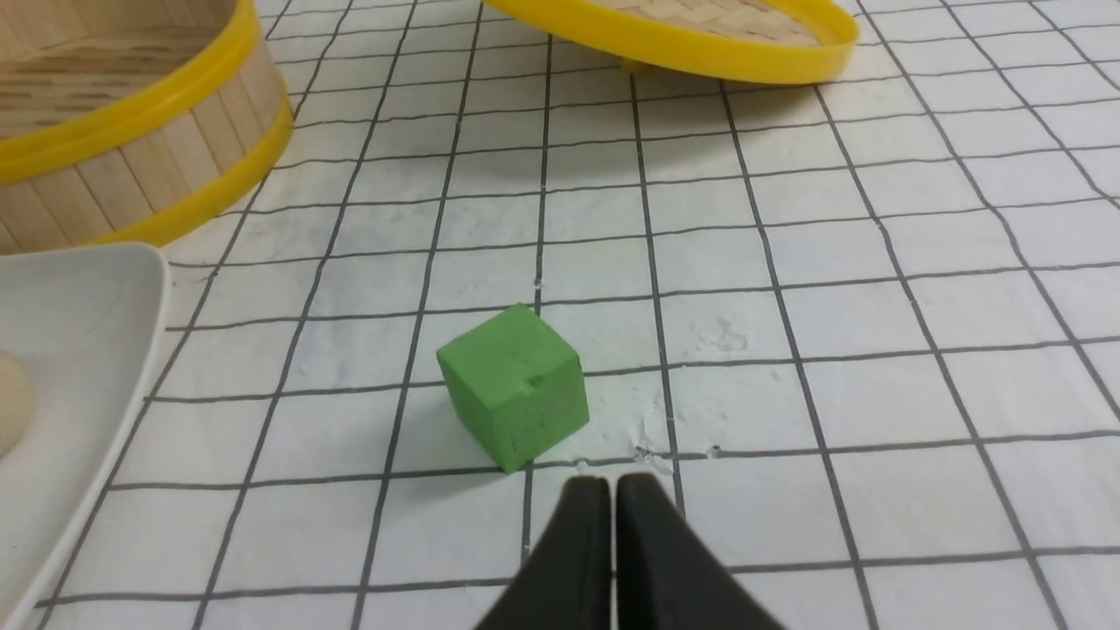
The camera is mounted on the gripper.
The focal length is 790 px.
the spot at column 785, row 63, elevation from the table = 1.5 inches
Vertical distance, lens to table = 8.6 inches
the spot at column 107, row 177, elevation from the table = 1.6 inches
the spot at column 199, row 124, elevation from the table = 1.7 inches
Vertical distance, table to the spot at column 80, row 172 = 1.8 inches
